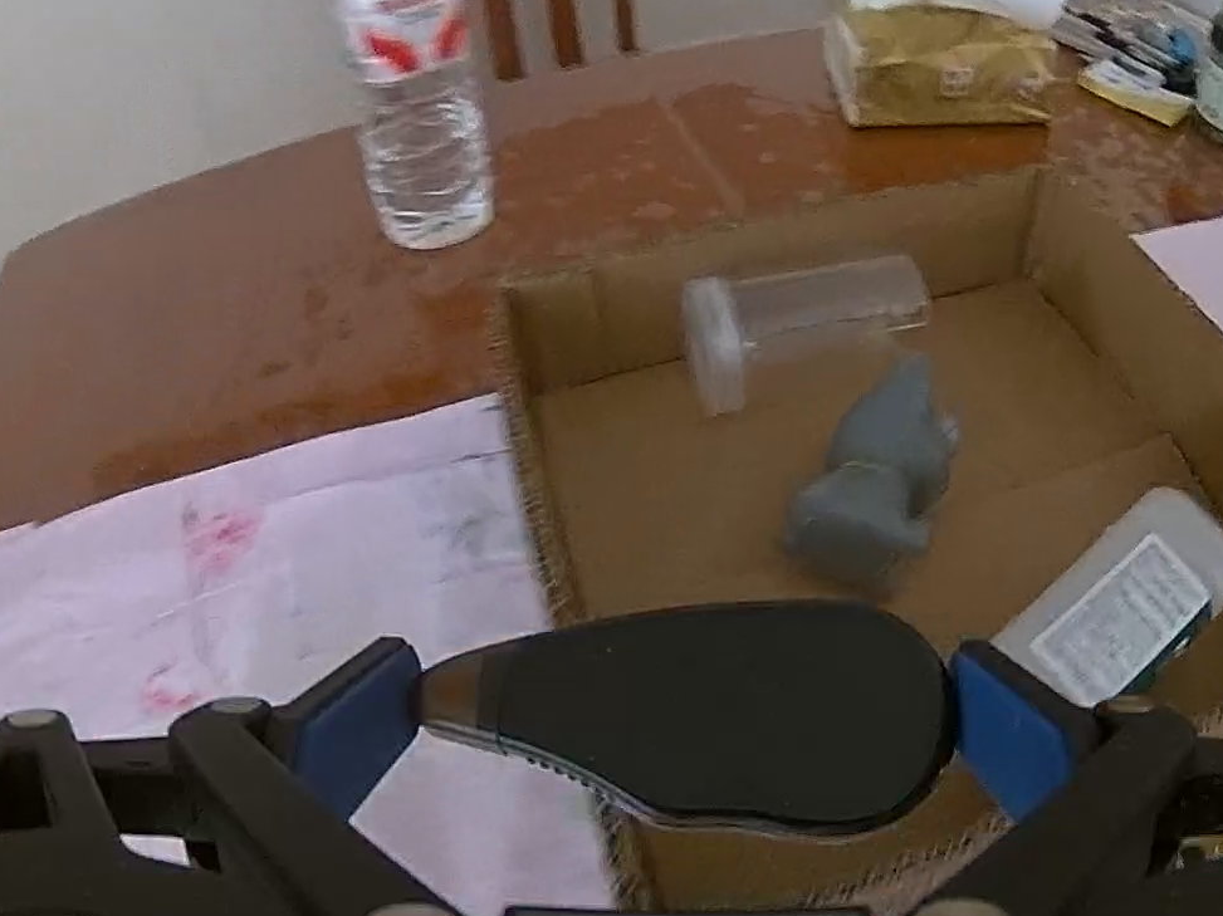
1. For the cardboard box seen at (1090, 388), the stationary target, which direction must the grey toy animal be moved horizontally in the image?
right
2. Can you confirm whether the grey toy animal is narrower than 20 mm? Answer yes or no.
no
